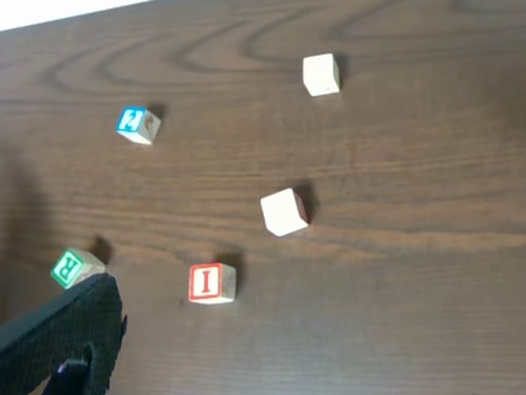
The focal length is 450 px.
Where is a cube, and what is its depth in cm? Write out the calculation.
Position in the image: (282, 205)
Edges: (277, 193), (290, 232)
Apparent span = sqrt((290 - 277)^2 + (232 - 193)^2) = 41 px
Real span: about 3.7 cm
Distance from the camera = focal length * real span / apparent span = 450 * 3.7 / 41 = 40.6 cm
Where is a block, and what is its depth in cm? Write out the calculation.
Position in the image: (211, 277)
Edges: (189, 283), (235, 283)
Apparent span = 235 - 189 = 46 px
Real span: about 3.9 cm
Distance from the camera = focal length * real span / apparent span = 450 * 3.9 / 46 = 38.2 cm
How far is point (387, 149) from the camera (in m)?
0.43
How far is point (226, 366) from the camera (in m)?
0.39
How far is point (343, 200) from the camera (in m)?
0.42
